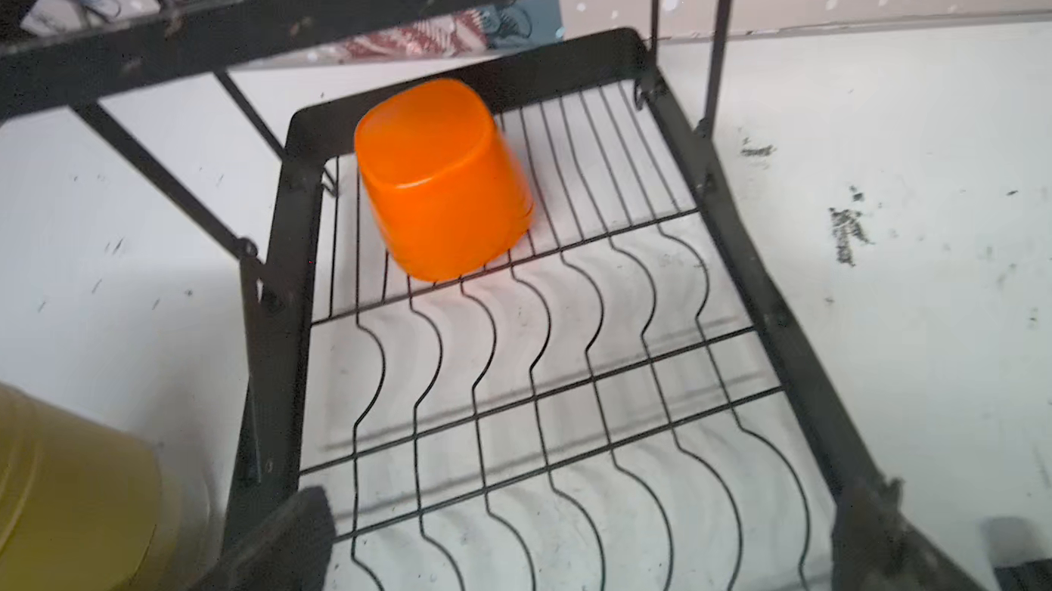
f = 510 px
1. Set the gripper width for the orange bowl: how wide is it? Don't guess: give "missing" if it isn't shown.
Roughly 0.090 m.
